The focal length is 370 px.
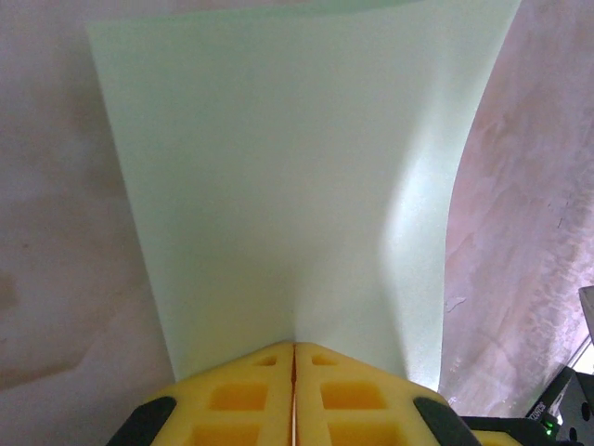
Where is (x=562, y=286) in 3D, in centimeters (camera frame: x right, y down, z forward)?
(20.1, 4.5, 26.7)

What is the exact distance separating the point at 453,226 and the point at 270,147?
85mm

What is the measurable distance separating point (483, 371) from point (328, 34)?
0.209 m

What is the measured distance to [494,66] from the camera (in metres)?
0.112

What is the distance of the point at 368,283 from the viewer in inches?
4.16

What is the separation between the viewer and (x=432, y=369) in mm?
152

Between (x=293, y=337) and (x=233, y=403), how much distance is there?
2.5cm

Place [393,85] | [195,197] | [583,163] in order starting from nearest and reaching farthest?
[195,197], [393,85], [583,163]

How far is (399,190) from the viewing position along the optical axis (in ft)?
0.332

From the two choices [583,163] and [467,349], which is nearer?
[467,349]

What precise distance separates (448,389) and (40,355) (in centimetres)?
18.1

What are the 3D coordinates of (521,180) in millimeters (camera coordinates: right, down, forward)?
(98, -19, 154)

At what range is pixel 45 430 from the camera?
0.060 metres

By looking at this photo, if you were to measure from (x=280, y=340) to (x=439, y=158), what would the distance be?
7.0cm

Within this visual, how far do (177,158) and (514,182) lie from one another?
0.143 m

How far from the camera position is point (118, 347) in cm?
6.4

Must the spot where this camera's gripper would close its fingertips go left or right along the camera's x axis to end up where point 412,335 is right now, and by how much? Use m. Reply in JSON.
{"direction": "right", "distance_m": 0.043}

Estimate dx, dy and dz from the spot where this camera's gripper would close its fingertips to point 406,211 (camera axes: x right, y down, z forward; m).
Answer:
(0.033, -0.039, 0.013)

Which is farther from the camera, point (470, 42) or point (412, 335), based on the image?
point (412, 335)

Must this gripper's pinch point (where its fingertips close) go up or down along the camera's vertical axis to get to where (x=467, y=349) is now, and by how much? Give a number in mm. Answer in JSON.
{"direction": "down", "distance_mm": 26}

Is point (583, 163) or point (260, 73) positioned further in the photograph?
point (583, 163)

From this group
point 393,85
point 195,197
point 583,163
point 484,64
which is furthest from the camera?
point 583,163

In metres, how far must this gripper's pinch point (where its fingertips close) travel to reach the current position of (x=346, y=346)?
0.022

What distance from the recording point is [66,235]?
53 millimetres

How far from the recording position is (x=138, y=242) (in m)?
0.060

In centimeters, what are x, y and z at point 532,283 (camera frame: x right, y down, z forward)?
(14.4, 3.4, 21.5)

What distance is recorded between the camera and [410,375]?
141mm
